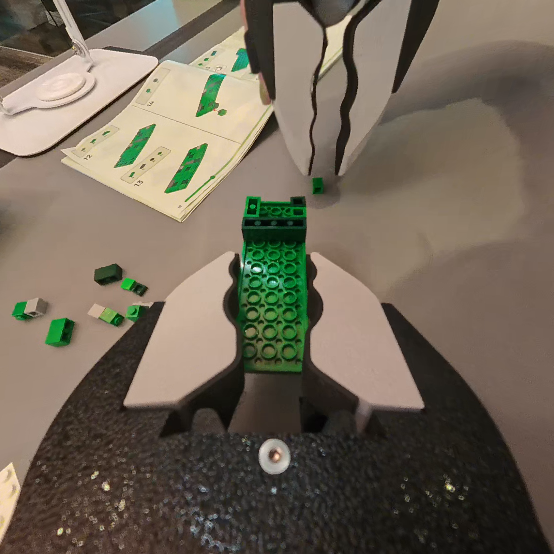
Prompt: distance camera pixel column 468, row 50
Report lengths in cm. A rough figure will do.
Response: ~30 centimeters.

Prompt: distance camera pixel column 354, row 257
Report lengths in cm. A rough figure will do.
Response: ~18 centimeters.

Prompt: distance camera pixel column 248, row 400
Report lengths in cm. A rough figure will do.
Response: ~15 centimeters.

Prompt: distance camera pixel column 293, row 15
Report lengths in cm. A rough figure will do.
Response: ~13 centimeters.

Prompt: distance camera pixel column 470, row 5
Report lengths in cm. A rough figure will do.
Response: ~35 centimeters.

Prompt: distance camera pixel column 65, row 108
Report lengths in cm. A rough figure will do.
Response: ~32 centimeters.

